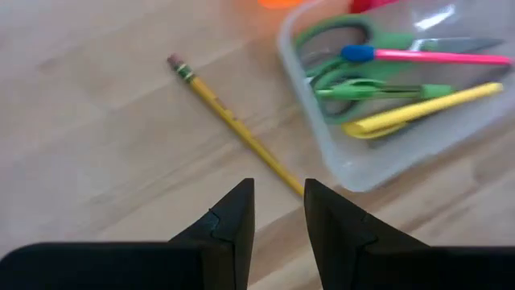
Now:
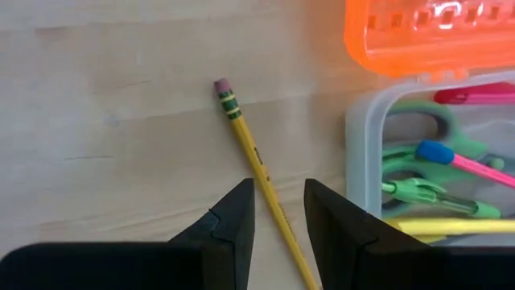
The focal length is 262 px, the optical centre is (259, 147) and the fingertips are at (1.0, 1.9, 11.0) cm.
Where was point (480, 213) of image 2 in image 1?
[430, 94]
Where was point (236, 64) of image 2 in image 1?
[178, 40]
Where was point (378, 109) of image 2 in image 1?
[288, 36]
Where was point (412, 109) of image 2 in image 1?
[325, 27]
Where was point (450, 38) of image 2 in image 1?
out of view
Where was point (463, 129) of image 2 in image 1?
[386, 28]
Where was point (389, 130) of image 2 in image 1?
[319, 50]
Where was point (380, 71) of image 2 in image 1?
[288, 5]
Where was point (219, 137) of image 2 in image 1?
[186, 99]
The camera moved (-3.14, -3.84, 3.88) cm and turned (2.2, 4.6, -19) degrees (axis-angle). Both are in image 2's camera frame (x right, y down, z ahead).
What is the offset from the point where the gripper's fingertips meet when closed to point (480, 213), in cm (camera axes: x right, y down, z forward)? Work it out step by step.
Same point in image 1: (430, 94)
Lens distortion: small
With the camera's turn undone = (430, 94) rotated by (-2.2, -4.6, 19) degrees = (407, 159)
Shift in x = 407 - 480 = -73 px
Pixels from centre = 407 - 259 = 148 px
Depth = (focal length * move right - pixels from centre * move ahead) / shift = (262 * (-3.14) - 148 * 3.88) / (-73) = (-822.68 - 574.24) / (-73) = -1396.92 / (-73) = 19.1 cm
Right of the camera ~ 16.4 cm
Down from the camera ~ 5.0 cm
From the fingertips = (right, down, depth) - fingertips = (16.4, 5.0, 19.1) - (1.0, 1.9, 11.0) = (15.4, 3.1, 8.1) cm
Between the fingers? no
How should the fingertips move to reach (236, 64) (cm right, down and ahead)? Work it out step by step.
Same point in image 1: (178, 40)
Lens distortion: small
With the camera's turn undone = (178, 40) rotated by (-2.2, -4.6, 19) degrees = (195, 25)
Shift in x = 195 - 236 = -41 px
Pixels from centre = 195 - 259 = -64 px
Depth = (focal length * move right - pixels from centre * move ahead) / shift = (262 * (-3.14) - (-64) * 3.88) / (-41) = (-822.68 - (-248.32)) / (-41) = -574.36 / (-41) = 14.0 cm
Right of the camera = (x - centre x) * depth / focal length = (236 - 259) * 14.0 / 262 = -1.2 cm
Down from the camera = (y - centre y) * depth / focal length = (64 - 147) * 14.0 / 262 = -4.4 cm
From the fingertips = (right, down, depth) - fingertips = (-1.2, -4.4, 14.0) - (1.0, 1.9, 11.0) = (-2.2, -6.3, 3.0) cm
Between the fingers? no
